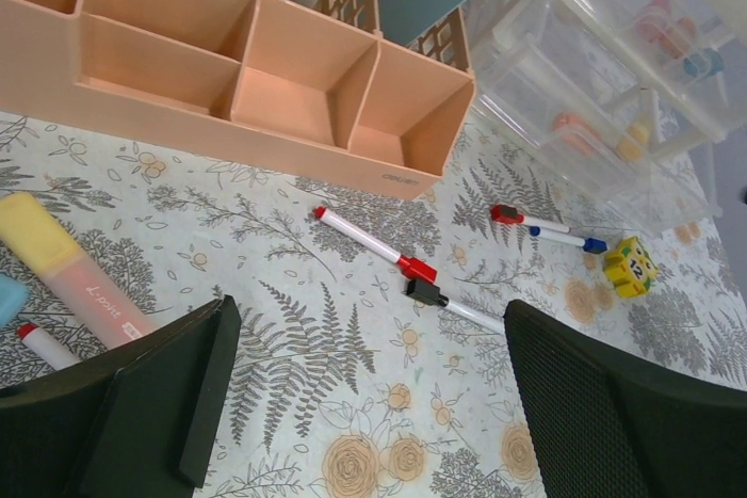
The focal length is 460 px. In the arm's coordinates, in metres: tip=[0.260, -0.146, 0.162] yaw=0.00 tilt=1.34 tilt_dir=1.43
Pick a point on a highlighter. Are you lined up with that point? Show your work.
Highlighter: pixel (23, 225)
Where the gripper would land, going straight down: (241, 371)
Offset right in the image ≈ -0.120 m
Offset up in the image ≈ 0.057 m
Image right, in the arm's axes = (cos(yaw), sin(yaw)) = (cos(0.00), sin(0.00)) = (1.000, 0.000)
Image up, in the arm's axes = (-sin(yaw), cos(yaw)) = (0.000, 1.000)
Move = offset right * image right + offset up * image up = -0.120 * (1.000, 0.000) + 0.057 * (0.000, 1.000) = (-0.120, 0.057) m
New position = tip + move = (0.260, -0.146) + (-0.120, 0.057) = (0.140, -0.089) m
Distance to move = sqrt((-0.120)^2 + 0.057^2) = 0.133 m
Lined up (within 0.02 m)? 0.133 >= 0.02, so no
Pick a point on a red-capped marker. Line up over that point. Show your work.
Red-capped marker: pixel (416, 269)
Where the gripper would land, going straight down: (241, 371)
Offset right in the image ≈ 0.119 m
Offset up in the image ≈ 0.085 m
Image right, in the arm's axes = (cos(yaw), sin(yaw)) = (cos(0.00), sin(0.00)) = (1.000, 0.000)
Image up, in the arm's axes = (-sin(yaw), cos(yaw)) = (0.000, 1.000)
Move = offset right * image right + offset up * image up = 0.119 * (1.000, 0.000) + 0.085 * (0.000, 1.000) = (0.119, 0.085) m
New position = tip + move = (0.260, -0.146) + (0.119, 0.085) = (0.379, -0.061) m
Distance to move = sqrt(0.119^2 + 0.085^2) = 0.146 m
Lined up before moving (within 0.02 m)? 0.146 >= 0.02, so no
